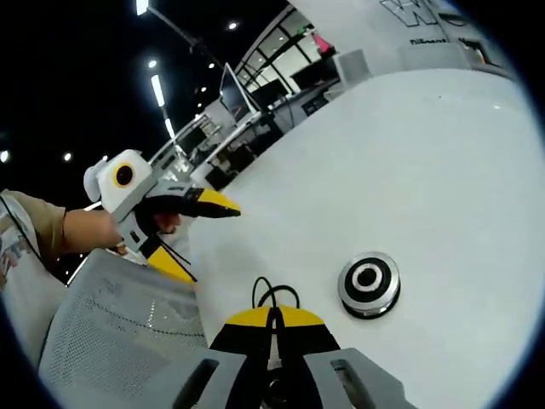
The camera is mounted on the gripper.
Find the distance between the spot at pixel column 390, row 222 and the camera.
0.133 m
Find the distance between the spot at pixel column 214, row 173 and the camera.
3.083 m
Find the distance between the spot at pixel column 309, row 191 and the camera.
0.244 m
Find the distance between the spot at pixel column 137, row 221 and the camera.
0.164 m
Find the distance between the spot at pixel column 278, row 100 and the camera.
2.002 m
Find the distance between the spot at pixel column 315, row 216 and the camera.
0.200 m
